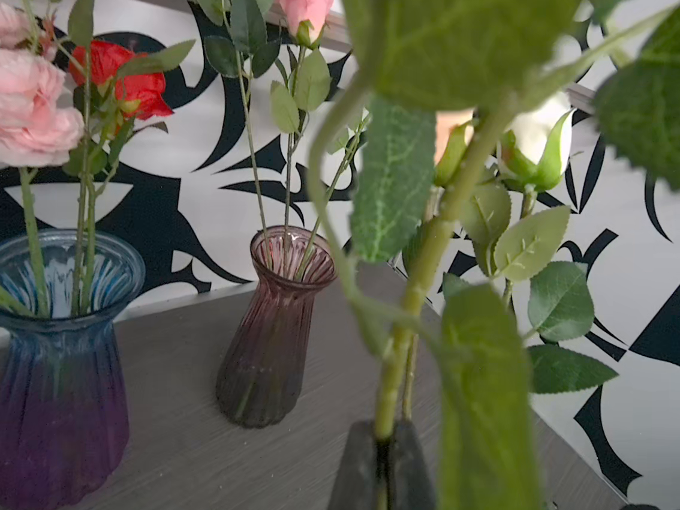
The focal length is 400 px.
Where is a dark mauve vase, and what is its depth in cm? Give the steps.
Location: (262, 369)
Endpoints: (251, 427), (301, 228)
Size in pixels = √((301 − 251)² + (427 − 228)²) = 205 px
Physical size ≈ 23.0 cm
Depth = focal length × physical size / size in pixels = 400 × 23.0 / 205 = 44.9 cm
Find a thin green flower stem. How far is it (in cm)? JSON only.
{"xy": [42, 289], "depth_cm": 30.6}
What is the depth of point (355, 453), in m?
0.08
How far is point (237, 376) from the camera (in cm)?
45.8
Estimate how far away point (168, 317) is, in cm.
56.9
